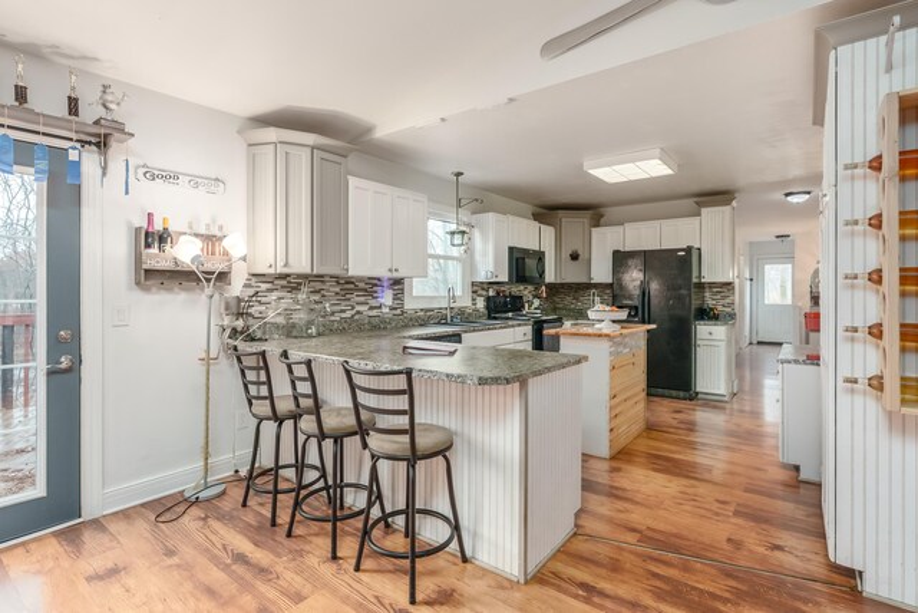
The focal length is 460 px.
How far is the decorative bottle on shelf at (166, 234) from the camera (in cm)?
279.9
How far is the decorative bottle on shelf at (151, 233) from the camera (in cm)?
275.8
